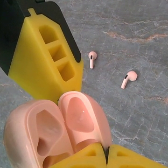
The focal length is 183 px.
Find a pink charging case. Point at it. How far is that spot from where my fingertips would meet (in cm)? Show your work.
Where the fingertips would meet: at (109, 154), depth ≈ 9.3 cm
Pink charging case: at (41, 135), depth ≈ 8.3 cm
Ahead = object depth - fingertip depth = 8.3 - 9.3 = -1.0 cm
Right of the fingertips ≈ -3.1 cm
Down from the fingertips ≈ -1.2 cm
Straight-line distance = √(ahead² + right² + down²) = √((-1.0)² + (-3.1)² + (-1.2)²) = 3.5 cm
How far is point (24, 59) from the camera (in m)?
0.112
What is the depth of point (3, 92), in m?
0.418
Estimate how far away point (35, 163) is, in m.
0.076
